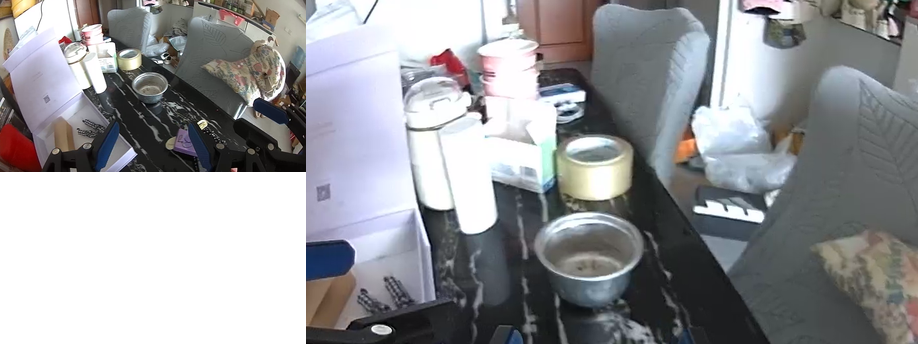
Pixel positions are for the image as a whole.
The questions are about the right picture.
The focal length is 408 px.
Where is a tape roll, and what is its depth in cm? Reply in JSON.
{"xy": [595, 169], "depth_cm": 50.0}
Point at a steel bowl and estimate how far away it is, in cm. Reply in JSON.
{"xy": [589, 251], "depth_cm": 42.4}
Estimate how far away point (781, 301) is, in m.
0.499
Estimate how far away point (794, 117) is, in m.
2.066
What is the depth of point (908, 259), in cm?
29.9
